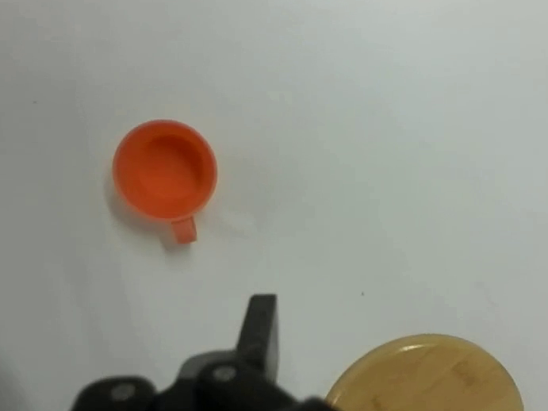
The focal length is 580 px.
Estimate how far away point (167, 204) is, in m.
0.359
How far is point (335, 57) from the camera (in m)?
0.377
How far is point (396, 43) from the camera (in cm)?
38.1
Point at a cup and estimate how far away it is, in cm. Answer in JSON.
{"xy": [164, 171], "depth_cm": 36.5}
